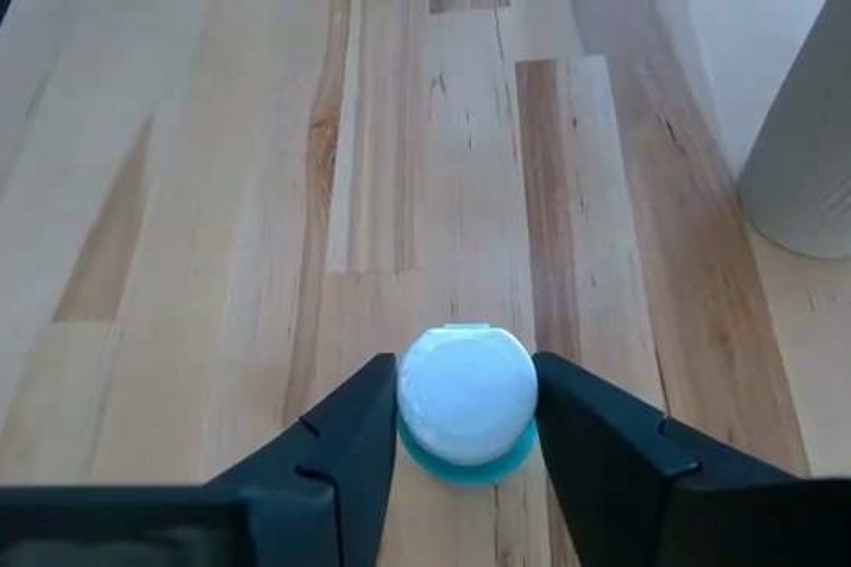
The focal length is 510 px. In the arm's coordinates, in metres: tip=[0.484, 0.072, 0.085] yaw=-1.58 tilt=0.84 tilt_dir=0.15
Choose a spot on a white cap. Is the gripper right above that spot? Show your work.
White cap: pixel (468, 372)
Where the gripper would land: (473, 369)
Offset right in the picture ≈ 0.000 m
Offset up in the picture ≈ -0.004 m
Picture right, in the arm's axes = (cos(yaw), sin(yaw)) = (cos(-1.58), sin(-1.58)) = (-0.009, -1.000)
Picture up, in the arm's axes = (-sin(yaw), cos(yaw)) = (1.000, -0.009)
Move = offset right * picture right + offset up * picture up = 0.000 * (-0.009, -1.000) + (-0.004) * (1.000, -0.009) = (-0.004, 0.000) m
New position = tip + move = (0.484, 0.072) + (-0.004, 0.000) = (0.480, 0.072) m
Length of the move = sqrt((-0.004)^2 + 0.000^2) = 0.004 m
Lined up (within 0.02 m)? 0.004 < 0.02, so yes
